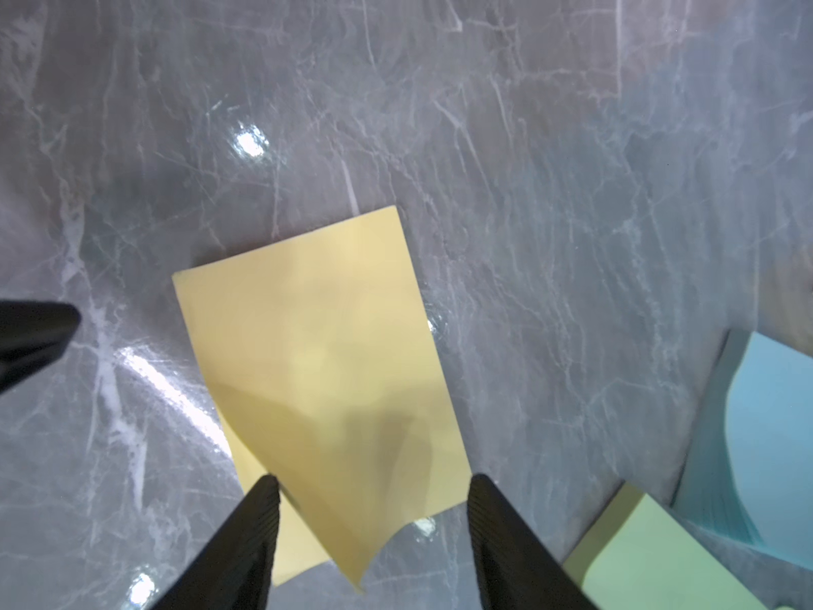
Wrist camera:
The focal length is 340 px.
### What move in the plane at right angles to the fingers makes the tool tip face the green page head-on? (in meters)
0.101 metres right, 0.057 metres down

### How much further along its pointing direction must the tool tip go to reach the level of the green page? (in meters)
0.013 metres

